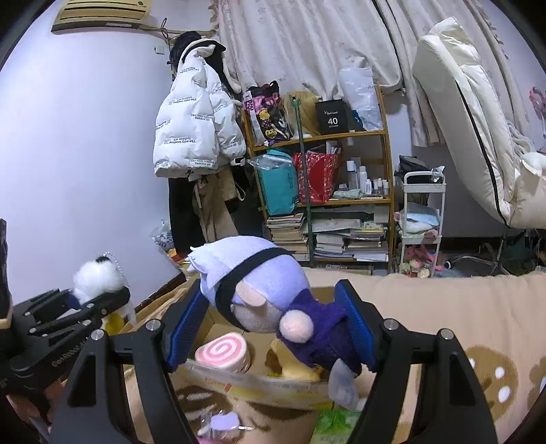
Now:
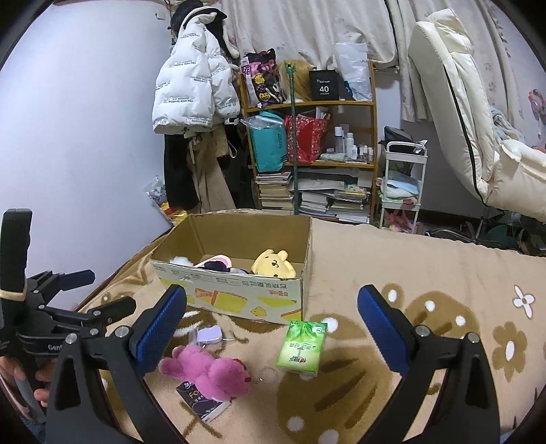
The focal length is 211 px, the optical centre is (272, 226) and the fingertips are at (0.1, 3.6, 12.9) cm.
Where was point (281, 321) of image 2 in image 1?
[308, 408]
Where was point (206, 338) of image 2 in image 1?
[221, 427]
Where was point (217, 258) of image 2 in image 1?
[229, 337]
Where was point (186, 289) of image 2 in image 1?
[195, 375]
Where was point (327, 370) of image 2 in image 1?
out of view
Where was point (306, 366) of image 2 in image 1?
out of view
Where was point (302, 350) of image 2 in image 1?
[334, 442]
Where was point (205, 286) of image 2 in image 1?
[217, 378]
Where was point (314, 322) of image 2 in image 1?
[347, 412]
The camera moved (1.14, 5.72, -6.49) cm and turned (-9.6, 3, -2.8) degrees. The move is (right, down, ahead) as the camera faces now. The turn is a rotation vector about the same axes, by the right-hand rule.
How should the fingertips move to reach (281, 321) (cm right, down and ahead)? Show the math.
In image 1: (308, 408)
Lens distortion: too large to triangulate
Depth by eye ≈ 29.8 cm
Right of the camera ≈ 1.3 cm
Down from the camera ≈ 14.4 cm
Offset = (right, down, depth) - fingertips = (1.3, 14.4, 29.8) - (0.1, 3.6, 12.9) = (1.2, 10.8, 16.9) cm
Between the fingers? no
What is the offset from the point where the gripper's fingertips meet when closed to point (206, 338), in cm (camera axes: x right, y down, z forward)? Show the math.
In image 1: (221, 427)
Lens distortion: too large to triangulate
Depth by eye ≈ 28.4 cm
Right of the camera ≈ -10.2 cm
Down from the camera ≈ 17.4 cm
Offset = (right, down, depth) - fingertips = (-10.2, 17.4, 28.4) - (0.1, 3.6, 12.9) = (-10.3, 13.8, 15.5) cm
Between the fingers? no
